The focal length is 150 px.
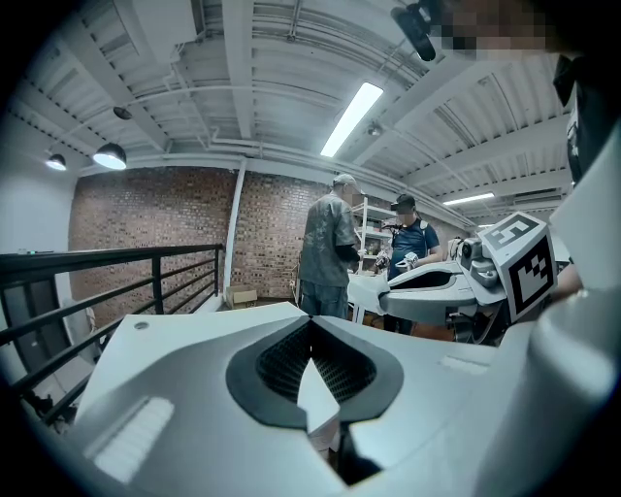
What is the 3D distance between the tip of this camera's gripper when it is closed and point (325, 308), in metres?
0.954

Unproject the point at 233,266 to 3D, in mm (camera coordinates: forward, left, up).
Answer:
(2419, 1392, -339)

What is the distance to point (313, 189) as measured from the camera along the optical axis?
109.74 inches

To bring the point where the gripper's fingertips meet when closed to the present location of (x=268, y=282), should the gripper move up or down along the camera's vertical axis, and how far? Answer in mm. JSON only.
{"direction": "down", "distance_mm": 604}

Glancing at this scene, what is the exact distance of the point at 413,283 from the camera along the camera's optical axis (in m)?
0.158

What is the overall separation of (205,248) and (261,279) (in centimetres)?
116.4

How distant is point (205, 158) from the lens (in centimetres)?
211.6

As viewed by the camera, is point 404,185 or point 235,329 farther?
point 404,185

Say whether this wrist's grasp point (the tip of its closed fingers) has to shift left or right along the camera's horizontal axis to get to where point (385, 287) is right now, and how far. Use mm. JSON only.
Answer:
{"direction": "right", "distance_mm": 80}

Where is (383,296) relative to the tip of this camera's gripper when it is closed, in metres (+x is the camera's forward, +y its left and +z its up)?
(0.047, -0.076, -0.004)

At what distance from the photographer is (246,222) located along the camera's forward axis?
2.466 metres

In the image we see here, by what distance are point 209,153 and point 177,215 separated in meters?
1.241

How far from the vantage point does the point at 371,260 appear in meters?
3.057

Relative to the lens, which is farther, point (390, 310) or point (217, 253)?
point (217, 253)

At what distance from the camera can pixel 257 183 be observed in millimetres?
2489

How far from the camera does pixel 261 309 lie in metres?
0.687

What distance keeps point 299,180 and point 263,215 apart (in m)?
0.974

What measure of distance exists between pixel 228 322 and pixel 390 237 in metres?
2.851

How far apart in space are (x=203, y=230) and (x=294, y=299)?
210.8 cm

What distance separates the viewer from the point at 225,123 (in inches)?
69.08

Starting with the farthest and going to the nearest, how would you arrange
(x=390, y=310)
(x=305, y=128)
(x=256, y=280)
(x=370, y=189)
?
(x=370, y=189) > (x=256, y=280) > (x=305, y=128) > (x=390, y=310)

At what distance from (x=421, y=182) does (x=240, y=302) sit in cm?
433.7

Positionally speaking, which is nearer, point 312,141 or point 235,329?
point 235,329

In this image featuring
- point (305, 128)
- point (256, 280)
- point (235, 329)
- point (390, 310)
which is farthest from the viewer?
point (256, 280)

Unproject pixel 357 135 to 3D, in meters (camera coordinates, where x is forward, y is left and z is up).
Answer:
(2.091, -0.781, 1.915)

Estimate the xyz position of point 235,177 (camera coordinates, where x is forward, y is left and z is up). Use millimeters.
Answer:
(2374, 1404, 1295)

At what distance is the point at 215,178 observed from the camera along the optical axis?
89.20 inches
